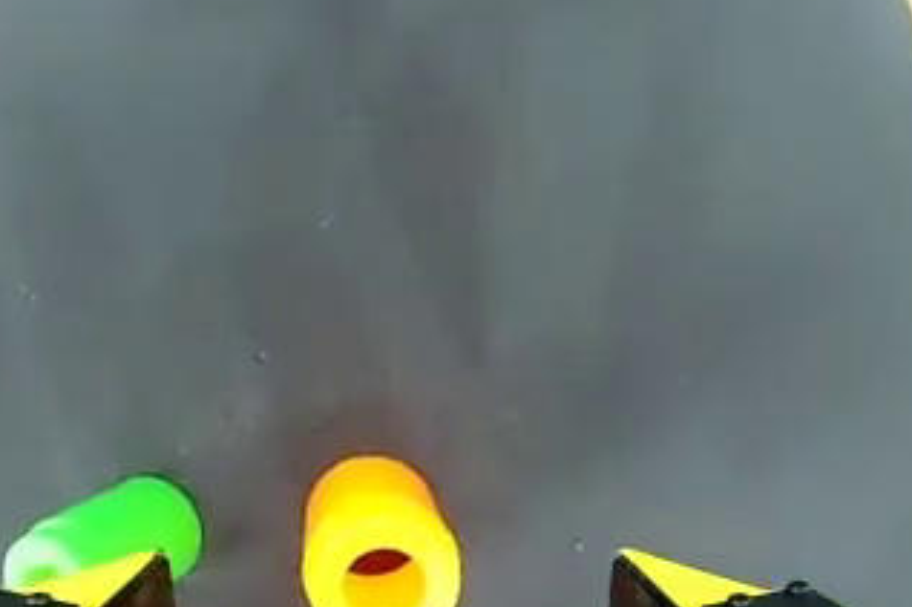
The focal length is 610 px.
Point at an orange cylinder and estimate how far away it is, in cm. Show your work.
Location: (381, 556)
Endpoints: (303, 553), (458, 553)
Span in the image = 458 - 303 = 155 px
Physical span ≈ 2.7 cm
Distance = focal length * physical span / span in the image = 610 * 2.7 / 155 = 10.6 cm
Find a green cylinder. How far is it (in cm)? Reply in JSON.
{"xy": [145, 513], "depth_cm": 12.5}
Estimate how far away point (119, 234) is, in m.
0.148
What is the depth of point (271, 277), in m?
0.151
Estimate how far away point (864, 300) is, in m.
0.166
